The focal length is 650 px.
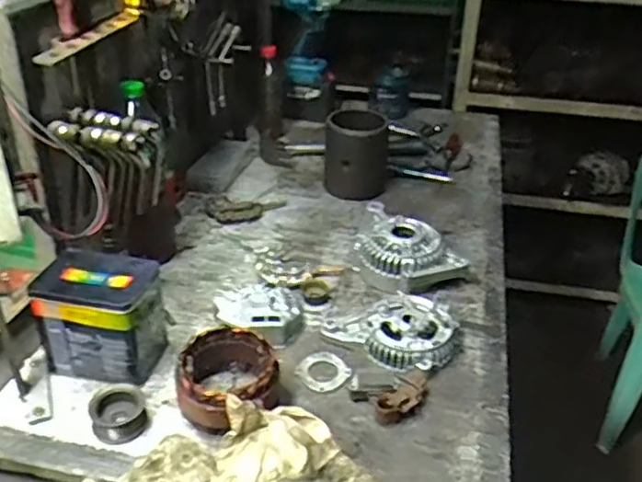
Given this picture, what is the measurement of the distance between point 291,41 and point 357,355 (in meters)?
0.874

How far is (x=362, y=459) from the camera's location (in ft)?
2.309

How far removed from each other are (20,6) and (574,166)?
1.767 m

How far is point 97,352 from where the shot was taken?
29.64 inches

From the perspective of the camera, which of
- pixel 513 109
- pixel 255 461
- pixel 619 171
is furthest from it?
pixel 619 171

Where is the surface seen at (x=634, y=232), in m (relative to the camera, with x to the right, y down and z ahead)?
(0.947, -0.026, 1.964)

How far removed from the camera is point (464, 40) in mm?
2034

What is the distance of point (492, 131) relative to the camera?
1.472 metres

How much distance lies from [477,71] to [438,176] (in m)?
0.920

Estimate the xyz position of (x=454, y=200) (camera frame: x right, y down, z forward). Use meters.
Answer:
(0.248, -0.074, 1.202)

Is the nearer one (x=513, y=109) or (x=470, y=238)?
(x=470, y=238)

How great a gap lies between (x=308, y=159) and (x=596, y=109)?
116.0 centimetres

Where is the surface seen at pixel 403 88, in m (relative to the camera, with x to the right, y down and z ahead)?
(0.192, -0.355, 1.516)

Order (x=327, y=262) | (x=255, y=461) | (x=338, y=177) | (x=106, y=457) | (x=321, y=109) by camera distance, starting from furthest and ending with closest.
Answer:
(x=321, y=109)
(x=338, y=177)
(x=327, y=262)
(x=106, y=457)
(x=255, y=461)

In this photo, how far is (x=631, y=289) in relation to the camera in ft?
6.017

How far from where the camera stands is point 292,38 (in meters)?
1.466

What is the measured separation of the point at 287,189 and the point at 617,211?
1.451 meters

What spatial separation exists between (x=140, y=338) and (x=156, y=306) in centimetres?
4.7

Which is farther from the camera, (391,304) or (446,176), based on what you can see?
(446,176)

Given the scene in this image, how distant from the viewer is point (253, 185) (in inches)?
49.52

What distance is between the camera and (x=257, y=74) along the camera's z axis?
52.76 inches

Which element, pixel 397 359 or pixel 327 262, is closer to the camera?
pixel 397 359

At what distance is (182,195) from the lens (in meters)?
1.209
